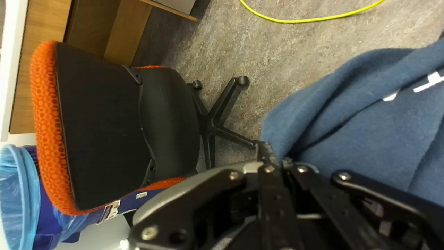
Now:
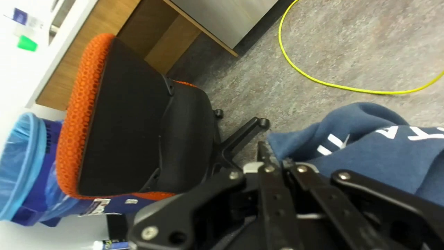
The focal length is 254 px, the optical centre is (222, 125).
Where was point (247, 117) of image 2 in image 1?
[225, 80]
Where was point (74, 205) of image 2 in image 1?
[88, 216]
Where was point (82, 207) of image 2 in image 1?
[97, 215]
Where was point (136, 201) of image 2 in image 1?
[146, 193]
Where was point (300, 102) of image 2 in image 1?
[272, 49]
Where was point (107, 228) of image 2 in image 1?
[128, 226]
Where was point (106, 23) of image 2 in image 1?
[46, 28]
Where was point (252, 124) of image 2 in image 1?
[232, 85]
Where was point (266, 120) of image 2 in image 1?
[244, 77]
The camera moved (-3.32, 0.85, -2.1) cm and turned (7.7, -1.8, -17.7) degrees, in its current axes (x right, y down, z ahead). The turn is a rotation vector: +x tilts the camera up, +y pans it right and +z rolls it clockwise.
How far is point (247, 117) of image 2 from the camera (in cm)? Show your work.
Same point in image 1: (225, 80)
Lens distortion: small
Corrected for the turn = (225, 80) rotated by (-7.7, 1.8, 17.7) degrees = (241, 118)
Disparity in x = 241 - 247 = -6 px, too small to triangulate
Estimated depth ≈ 134.2 cm
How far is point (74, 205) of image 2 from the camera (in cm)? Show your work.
Same point in image 1: (88, 216)
Lens distortion: small
Corrected for the turn = (88, 216) rotated by (-7.7, 1.8, 17.7) degrees = (65, 208)
Disparity in x = 65 - 74 = -9 px, too small to triangulate
Estimated depth ≈ 127.5 cm
